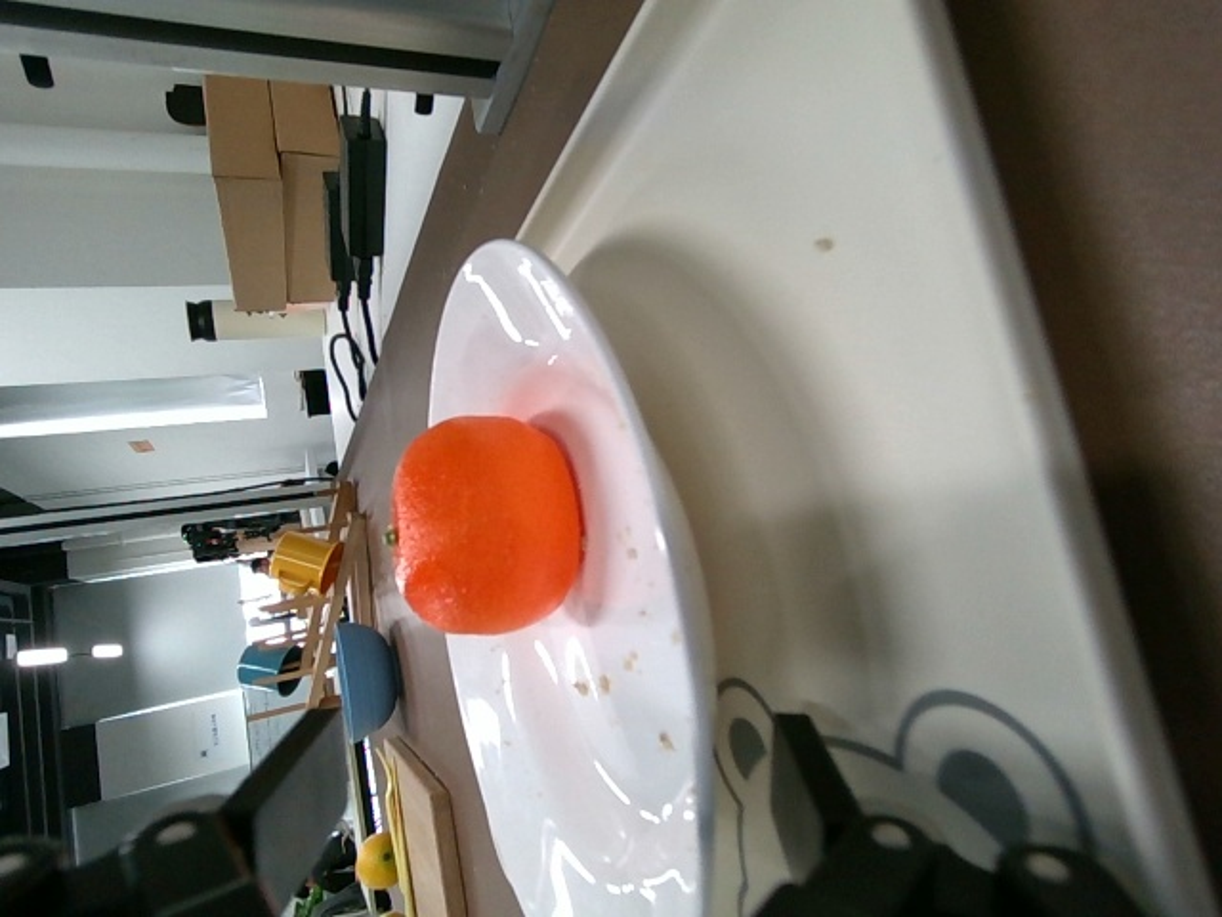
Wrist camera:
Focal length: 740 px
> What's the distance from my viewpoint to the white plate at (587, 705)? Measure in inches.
9.5 inches.
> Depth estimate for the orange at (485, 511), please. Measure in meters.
Depth: 0.206 meters.
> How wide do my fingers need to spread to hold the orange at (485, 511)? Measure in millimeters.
Probably around 56 millimeters.
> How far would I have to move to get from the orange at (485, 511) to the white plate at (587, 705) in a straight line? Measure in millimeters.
Straight line: 80 millimeters.
